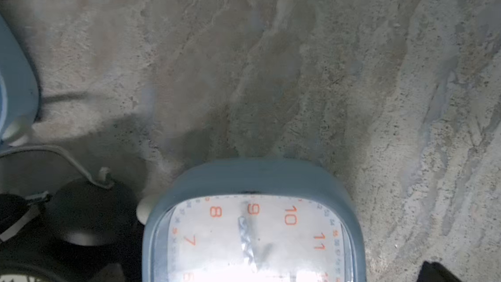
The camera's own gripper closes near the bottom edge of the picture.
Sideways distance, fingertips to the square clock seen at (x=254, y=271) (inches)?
0.2 inches to the left.

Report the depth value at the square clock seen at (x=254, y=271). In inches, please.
4.9 inches.

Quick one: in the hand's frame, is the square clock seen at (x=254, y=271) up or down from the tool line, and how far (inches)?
1.0 inches down.

